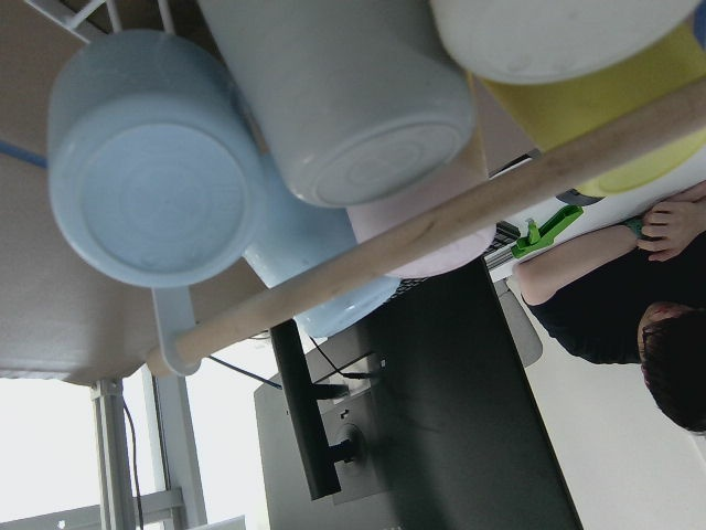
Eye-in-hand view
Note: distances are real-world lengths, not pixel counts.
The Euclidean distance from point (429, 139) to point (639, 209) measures 102.2 centimetres.
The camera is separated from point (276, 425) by 83.4 centimetres.
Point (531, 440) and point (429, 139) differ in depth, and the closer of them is point (429, 139).
